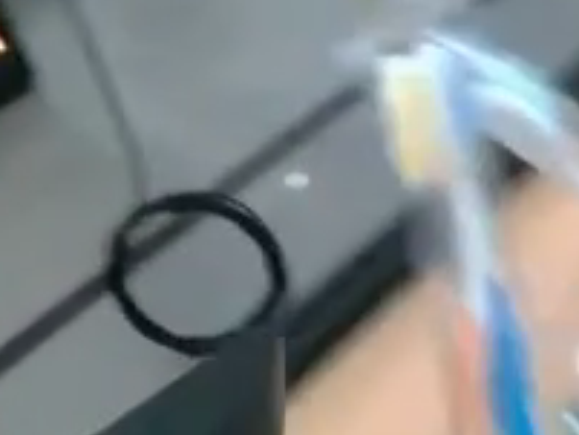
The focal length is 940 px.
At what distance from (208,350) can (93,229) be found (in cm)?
49.8

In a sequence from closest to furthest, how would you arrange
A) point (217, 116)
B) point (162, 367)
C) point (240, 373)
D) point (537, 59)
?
point (240, 373), point (162, 367), point (537, 59), point (217, 116)

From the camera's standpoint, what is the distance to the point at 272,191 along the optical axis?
1.850m

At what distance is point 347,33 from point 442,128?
2.056 metres

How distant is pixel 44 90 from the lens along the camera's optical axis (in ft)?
7.871

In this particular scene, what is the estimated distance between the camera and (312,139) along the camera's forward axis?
1.939m

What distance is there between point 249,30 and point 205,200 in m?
0.953

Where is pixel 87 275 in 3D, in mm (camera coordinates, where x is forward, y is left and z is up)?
(1814, 379, -108)

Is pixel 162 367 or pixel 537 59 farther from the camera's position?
pixel 537 59

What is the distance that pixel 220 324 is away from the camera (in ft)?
5.246

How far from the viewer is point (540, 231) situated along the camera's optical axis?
40.3 cm

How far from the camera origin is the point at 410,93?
216mm

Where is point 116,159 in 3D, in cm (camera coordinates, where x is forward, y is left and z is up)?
(207.9, 37.3, 12.7)

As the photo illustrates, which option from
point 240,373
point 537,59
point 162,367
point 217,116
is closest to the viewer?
point 240,373

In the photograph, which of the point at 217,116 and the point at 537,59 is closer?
the point at 537,59

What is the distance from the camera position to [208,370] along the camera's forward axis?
9.3 cm

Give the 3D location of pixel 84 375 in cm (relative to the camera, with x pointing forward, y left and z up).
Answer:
(161.9, 34.3, -26.8)

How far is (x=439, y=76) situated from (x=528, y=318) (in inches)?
7.26

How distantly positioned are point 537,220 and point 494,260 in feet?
0.655

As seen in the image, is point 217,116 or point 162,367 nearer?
point 162,367

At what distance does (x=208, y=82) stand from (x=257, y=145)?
320 millimetres

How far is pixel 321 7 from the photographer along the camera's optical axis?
235.4 centimetres

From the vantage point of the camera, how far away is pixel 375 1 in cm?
230.5
